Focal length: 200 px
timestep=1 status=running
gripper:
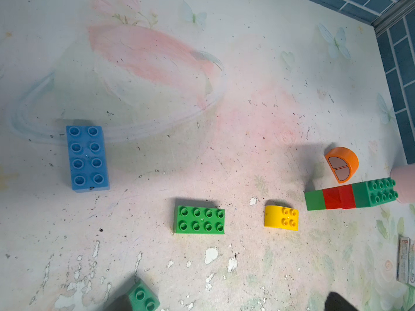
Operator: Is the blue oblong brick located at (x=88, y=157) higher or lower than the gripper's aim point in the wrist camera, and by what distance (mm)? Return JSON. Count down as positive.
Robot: {"down_mm": -18}
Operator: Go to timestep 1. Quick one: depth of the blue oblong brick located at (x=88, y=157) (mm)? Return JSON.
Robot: {"estimate_mm": 206}
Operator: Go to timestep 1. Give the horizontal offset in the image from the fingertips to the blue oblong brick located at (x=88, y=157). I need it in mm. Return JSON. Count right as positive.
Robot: {"right_mm": -146}
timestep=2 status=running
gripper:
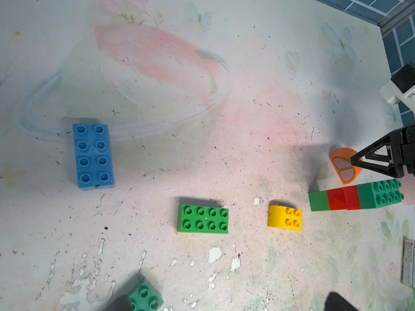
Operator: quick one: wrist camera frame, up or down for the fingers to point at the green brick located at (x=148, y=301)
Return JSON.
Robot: {"estimate": "down"}
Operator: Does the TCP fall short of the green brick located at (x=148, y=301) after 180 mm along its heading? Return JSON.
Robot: {"estimate": false}
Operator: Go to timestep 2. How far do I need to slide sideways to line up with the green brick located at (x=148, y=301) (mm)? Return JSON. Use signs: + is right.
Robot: {"right_mm": -85}
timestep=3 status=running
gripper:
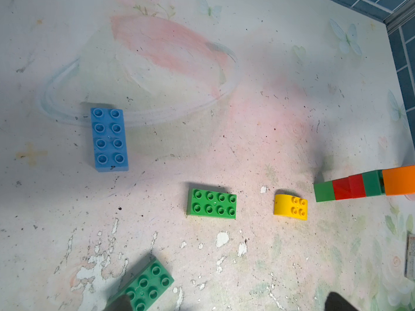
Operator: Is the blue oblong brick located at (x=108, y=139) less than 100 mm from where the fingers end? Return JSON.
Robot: {"estimate": false}
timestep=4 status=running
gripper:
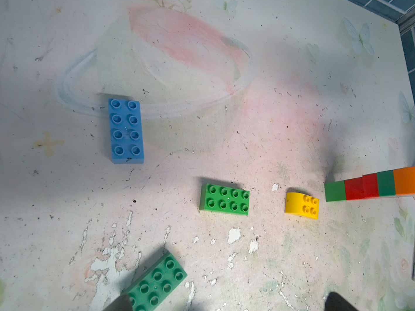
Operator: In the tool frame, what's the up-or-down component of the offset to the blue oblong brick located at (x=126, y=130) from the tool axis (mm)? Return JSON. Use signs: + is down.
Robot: {"down_mm": -39}
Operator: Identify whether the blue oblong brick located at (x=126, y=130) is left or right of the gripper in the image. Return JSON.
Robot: {"estimate": "left"}
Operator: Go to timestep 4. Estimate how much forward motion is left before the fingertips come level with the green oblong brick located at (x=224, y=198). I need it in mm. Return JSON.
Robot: {"estimate_mm": 157}
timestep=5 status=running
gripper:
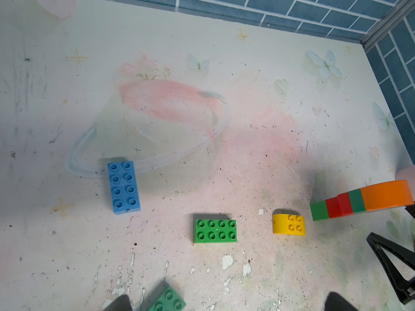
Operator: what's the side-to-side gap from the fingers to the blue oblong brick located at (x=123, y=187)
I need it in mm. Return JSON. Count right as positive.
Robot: {"right_mm": -138}
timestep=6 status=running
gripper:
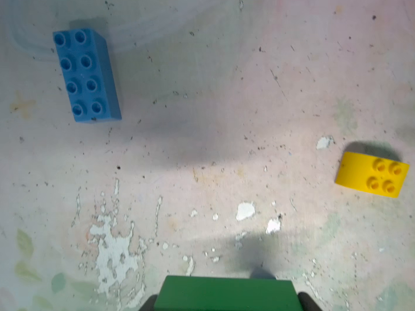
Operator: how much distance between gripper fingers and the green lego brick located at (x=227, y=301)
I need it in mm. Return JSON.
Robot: {"estimate_mm": 19}
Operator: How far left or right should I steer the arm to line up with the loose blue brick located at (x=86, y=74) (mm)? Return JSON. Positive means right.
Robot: {"right_mm": -117}
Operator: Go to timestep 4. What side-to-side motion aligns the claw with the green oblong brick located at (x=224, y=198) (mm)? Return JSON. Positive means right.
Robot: {"right_mm": -5}
